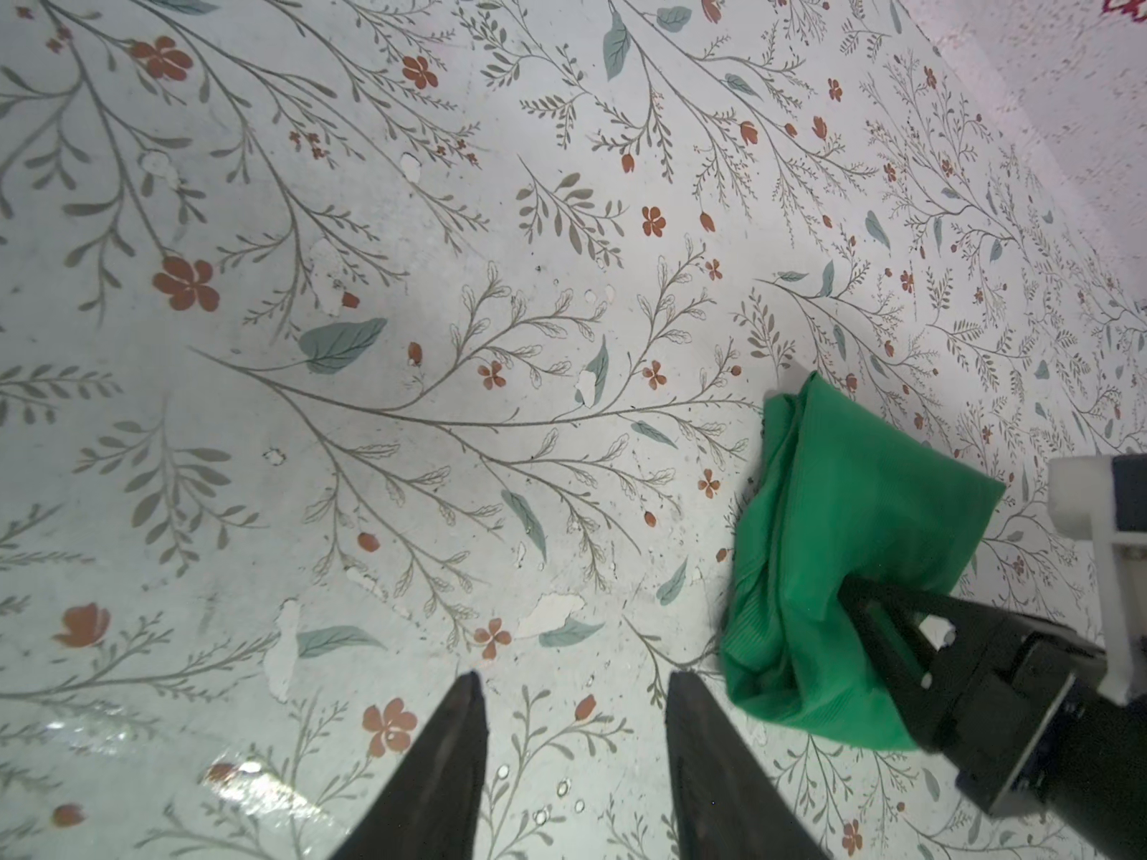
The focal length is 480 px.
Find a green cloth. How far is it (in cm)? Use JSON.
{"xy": [863, 506], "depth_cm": 26.3}
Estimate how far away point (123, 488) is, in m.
0.153
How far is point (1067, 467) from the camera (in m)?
0.205
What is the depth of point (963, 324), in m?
0.401
